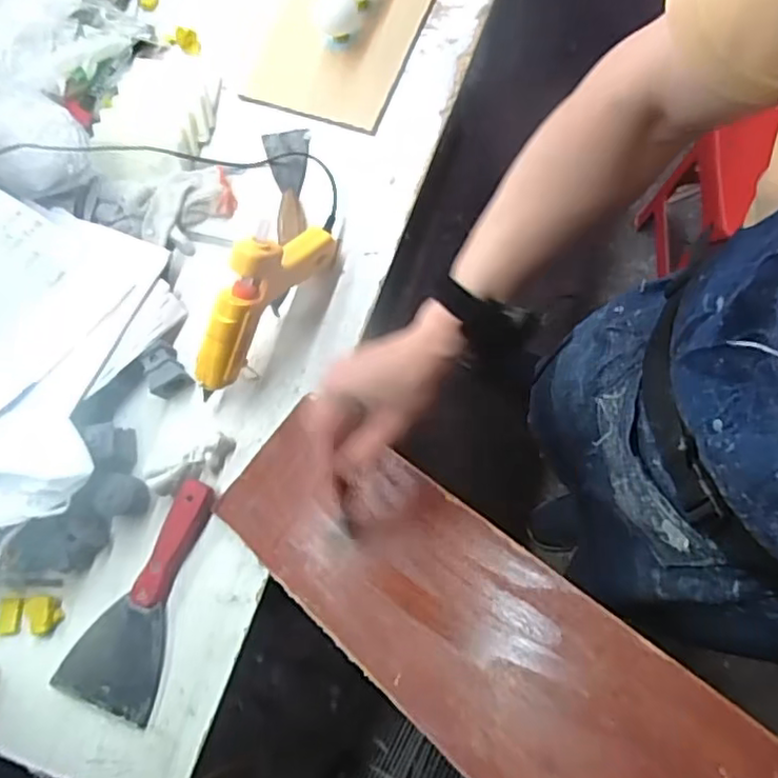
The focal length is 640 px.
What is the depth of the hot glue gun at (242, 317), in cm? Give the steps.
Edge pixels: (324, 228), (197, 384)
Actual size ≈ 20.2 cm
Size in pixels = √((324 - 197)² + (384 - 228)²) = 201 px
Distance = focal length · actual size / size in pixels = 640 · 20.2 / 201 = 64.3 cm
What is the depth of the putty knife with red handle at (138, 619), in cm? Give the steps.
Edge pixels: (200, 477), (96, 709)
Actual size ≈ 24.3 cm
Size in pixels = √((200 - 96)² + (709 - 477)²) = 254 px
Distance = focal length · actual size / size in pixels = 640 · 24.3 / 254 = 61.2 cm
